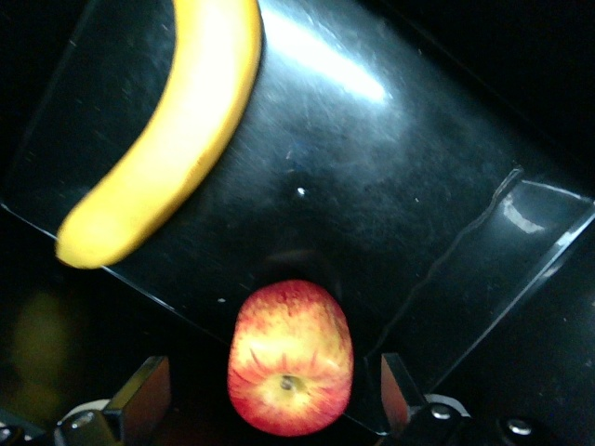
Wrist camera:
If the apple were nudged slightly rightward in the image, would it get farther sideways from the banana? -> yes
If a robot used the banana's position as its estimate of where the apple is, which way would that estimate be off in the image, right or left? -> left
